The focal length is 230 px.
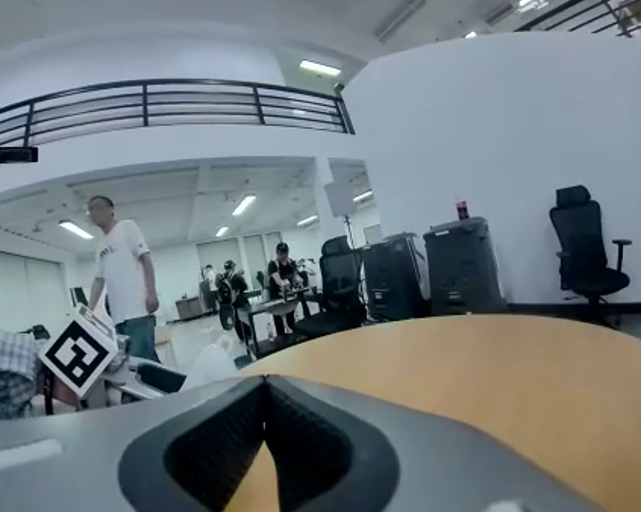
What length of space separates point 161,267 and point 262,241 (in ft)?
7.590

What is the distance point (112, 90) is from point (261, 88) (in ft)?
6.342

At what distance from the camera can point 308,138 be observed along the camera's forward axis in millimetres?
2879

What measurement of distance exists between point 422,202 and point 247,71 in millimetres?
2919

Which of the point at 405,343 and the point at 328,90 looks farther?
the point at 328,90

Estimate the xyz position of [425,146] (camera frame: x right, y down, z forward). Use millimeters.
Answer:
(1256, -1271, 2537)

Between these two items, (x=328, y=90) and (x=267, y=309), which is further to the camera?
(x=328, y=90)

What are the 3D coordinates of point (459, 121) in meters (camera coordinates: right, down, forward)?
(1.538, -1.413, 2.177)

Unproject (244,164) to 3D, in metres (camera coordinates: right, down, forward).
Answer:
(-0.887, -1.132, 2.575)

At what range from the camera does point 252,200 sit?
3926 mm

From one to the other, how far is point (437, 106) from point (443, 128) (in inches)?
10.58

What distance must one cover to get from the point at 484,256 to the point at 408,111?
76.59 inches

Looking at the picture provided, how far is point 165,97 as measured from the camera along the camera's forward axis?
2.036m

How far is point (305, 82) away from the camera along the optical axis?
3551 mm

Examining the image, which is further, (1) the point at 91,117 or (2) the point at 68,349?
(1) the point at 91,117

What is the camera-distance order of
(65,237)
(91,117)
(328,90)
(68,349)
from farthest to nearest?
(328,90), (65,237), (91,117), (68,349)

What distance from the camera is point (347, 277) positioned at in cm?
212.4

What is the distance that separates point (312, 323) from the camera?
2.082 m

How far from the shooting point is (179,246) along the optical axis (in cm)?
438.8

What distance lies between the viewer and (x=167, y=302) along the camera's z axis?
4.107 m

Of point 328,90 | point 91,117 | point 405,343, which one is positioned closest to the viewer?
point 405,343

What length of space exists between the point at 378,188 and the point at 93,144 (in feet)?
11.500

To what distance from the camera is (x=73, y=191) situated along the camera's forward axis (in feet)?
5.662
